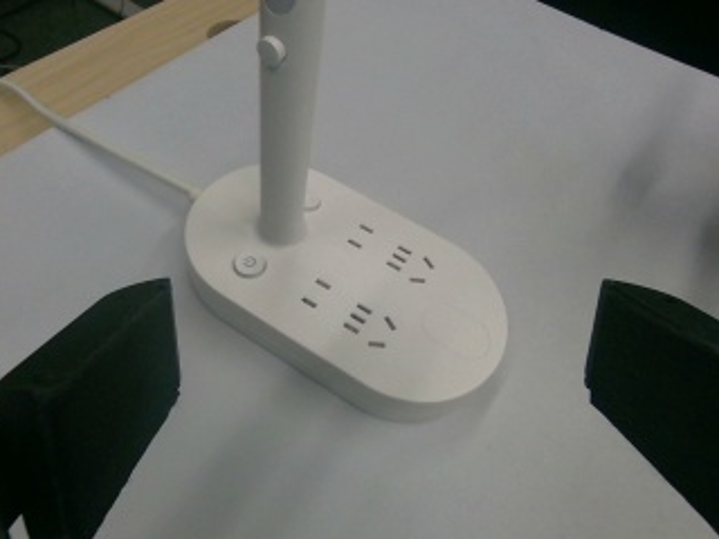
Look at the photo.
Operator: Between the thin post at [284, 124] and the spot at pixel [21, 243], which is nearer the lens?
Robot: The thin post at [284, 124].
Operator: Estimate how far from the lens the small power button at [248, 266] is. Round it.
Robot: 24 cm.
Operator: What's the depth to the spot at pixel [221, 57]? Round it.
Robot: 38 cm.
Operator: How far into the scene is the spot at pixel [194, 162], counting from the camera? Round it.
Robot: 31 cm.
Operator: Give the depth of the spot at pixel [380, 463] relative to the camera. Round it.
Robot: 23 cm.
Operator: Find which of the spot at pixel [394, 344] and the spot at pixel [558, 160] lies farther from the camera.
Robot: The spot at pixel [558, 160].
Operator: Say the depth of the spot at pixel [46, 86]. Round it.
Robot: 36 cm.
